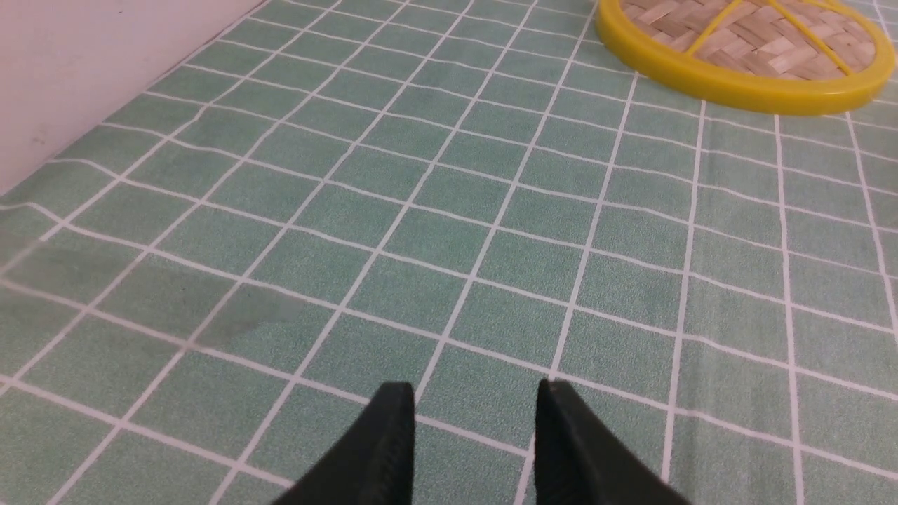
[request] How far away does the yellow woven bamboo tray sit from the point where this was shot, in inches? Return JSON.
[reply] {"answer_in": 17.7}
